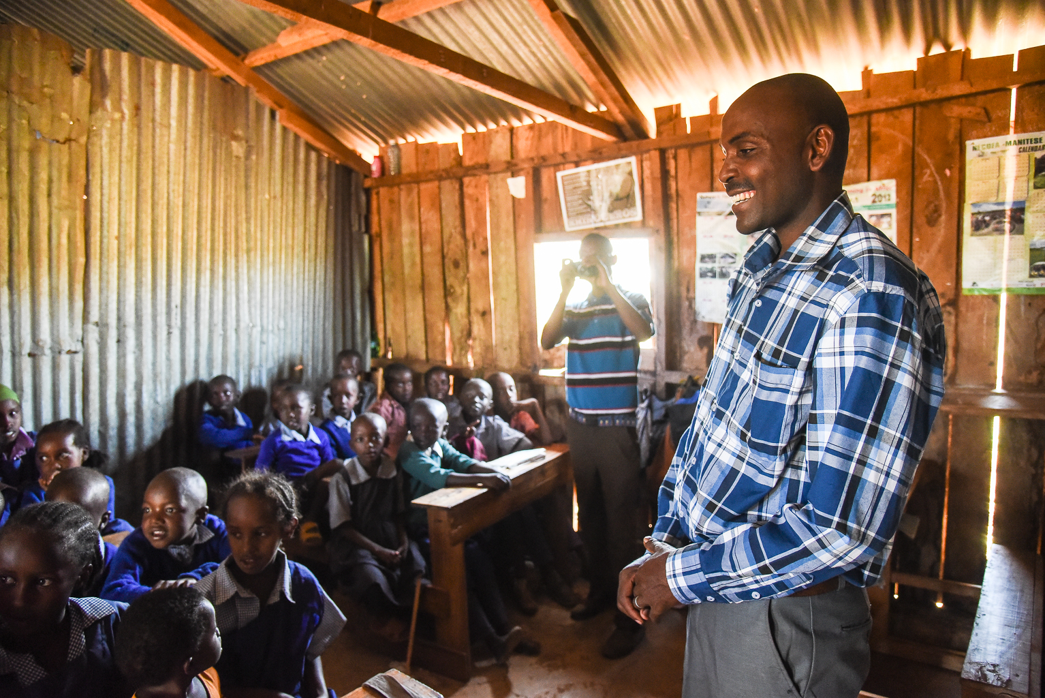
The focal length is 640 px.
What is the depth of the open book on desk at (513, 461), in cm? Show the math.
Edge pixels: (492, 467), (545, 448)
True size: about 35.1 cm
Size in the image = sqrt((545 - 492)^2 + (467 - 448)^2) = 56 px
Distance = focal length * true size / size in the image = 640 * 35.1 / 56 = 401.1 cm
